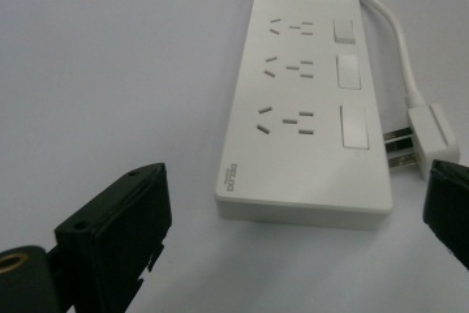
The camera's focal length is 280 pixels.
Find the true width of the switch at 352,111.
13 mm

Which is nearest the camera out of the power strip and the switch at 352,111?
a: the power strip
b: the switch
a: the power strip

